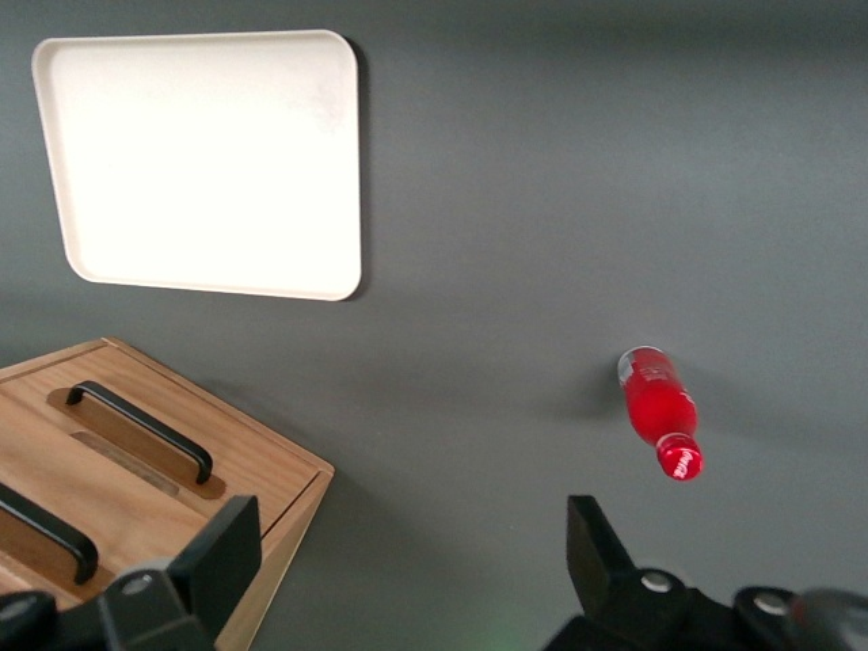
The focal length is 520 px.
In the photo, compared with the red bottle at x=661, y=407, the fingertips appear lower.
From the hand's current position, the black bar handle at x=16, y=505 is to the left.
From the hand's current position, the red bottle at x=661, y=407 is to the right.
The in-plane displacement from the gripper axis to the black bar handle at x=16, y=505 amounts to 12.0 in to the left and 4.3 in down.
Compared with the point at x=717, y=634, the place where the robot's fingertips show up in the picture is higher.
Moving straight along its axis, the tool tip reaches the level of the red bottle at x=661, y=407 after 9.9 in.
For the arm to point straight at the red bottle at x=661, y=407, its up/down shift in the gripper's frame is 1.7 in down.
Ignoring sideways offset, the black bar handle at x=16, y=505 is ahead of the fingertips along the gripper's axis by 8.5 in.
